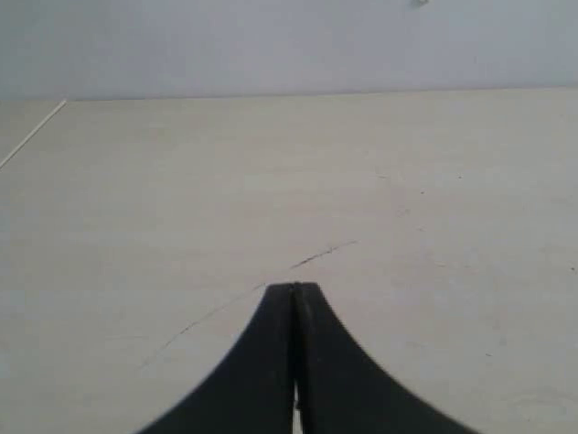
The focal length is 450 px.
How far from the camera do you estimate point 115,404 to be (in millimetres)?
286

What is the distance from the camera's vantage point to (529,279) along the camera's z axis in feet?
1.20

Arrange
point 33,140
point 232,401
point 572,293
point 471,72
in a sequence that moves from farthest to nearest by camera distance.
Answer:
point 471,72, point 33,140, point 572,293, point 232,401

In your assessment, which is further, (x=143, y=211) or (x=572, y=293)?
(x=143, y=211)

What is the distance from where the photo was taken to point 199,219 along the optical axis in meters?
0.43

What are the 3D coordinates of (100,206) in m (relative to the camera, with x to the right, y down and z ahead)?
(-0.187, -0.011, 0.447)

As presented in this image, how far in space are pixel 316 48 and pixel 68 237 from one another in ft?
1.34

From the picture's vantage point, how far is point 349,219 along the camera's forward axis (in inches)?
16.92

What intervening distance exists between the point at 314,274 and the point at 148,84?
42.5 centimetres

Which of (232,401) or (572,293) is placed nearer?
(232,401)

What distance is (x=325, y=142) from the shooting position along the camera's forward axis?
547 millimetres

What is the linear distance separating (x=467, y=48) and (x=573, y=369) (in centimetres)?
47.1

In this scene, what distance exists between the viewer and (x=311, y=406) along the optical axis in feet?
0.22

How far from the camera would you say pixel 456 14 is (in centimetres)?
59.7

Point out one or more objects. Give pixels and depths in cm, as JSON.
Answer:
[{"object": "beige table", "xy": [178, 180], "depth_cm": 48.2}]

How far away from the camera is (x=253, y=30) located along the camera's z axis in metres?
0.61

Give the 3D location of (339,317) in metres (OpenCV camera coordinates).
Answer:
(0.037, 0.073, 0.335)

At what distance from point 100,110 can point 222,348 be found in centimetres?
44.5
